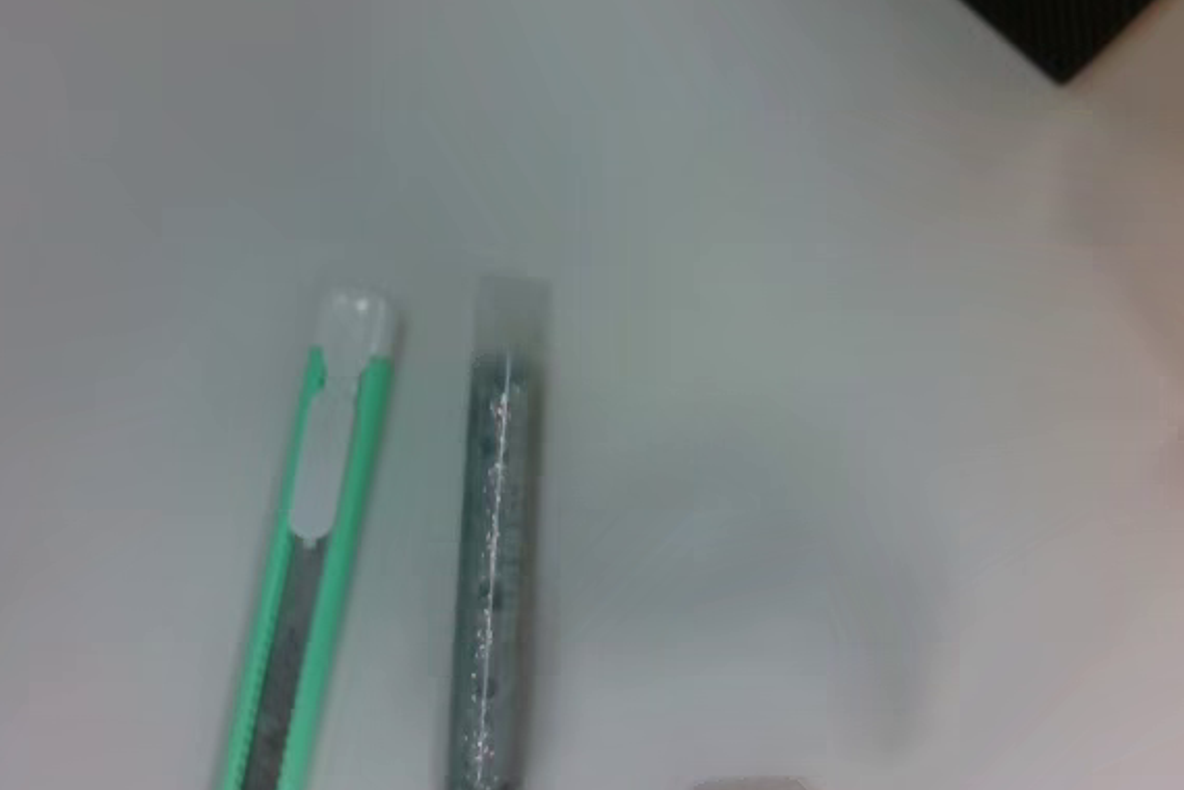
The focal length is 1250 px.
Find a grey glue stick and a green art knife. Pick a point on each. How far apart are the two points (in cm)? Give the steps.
Grey glue stick: at (493, 572), depth: about 23.1 cm
Green art knife: at (302, 612), depth: about 23.5 cm
Difference across the image: about 3.7 cm
Depth difference = 23.5 - 23.1 = 0.4 cm
Distance = sqrt(difference across the image^2 + depth difference^2) = sqrt(3.7^2 + 0.4^2) = 3.7 cm
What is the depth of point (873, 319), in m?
0.248
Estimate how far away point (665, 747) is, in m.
0.234
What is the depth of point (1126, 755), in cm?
23.3
